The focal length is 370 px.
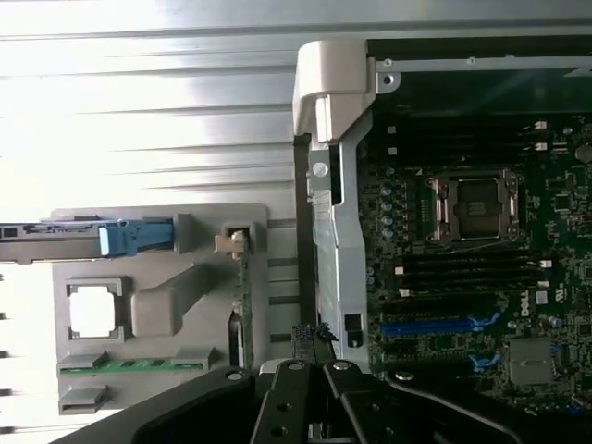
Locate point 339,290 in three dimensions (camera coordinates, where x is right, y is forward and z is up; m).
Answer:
(0.026, 0.212, -0.037)

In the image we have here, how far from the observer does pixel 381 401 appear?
0.281 feet

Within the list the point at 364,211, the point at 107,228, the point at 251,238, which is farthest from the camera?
the point at 364,211

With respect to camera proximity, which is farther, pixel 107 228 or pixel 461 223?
pixel 461 223

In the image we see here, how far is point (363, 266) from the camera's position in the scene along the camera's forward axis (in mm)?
211

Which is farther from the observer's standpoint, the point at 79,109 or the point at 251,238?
the point at 79,109

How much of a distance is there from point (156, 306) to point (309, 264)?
0.547ft

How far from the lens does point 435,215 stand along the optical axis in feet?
1.19

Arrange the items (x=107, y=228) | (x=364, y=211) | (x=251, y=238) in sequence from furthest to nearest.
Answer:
(x=364, y=211)
(x=251, y=238)
(x=107, y=228)

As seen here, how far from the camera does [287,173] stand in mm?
377

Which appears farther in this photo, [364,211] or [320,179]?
[364,211]

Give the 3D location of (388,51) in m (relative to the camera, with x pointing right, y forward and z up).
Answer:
(0.053, 0.208, 0.101)

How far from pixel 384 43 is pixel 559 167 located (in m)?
0.27

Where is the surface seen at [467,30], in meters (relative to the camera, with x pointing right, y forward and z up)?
(0.178, 0.372, 0.203)

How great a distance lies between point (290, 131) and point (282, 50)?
3.28 inches

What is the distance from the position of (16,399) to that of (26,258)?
10.22 inches

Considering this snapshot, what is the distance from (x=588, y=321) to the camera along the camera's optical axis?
373mm

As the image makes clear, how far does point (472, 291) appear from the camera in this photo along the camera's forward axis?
0.36 m

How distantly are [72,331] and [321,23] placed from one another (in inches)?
15.68

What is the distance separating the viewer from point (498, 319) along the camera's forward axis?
368 millimetres

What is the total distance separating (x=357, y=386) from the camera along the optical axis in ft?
0.32

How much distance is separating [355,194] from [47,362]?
14.52 inches

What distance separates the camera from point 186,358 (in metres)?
0.35
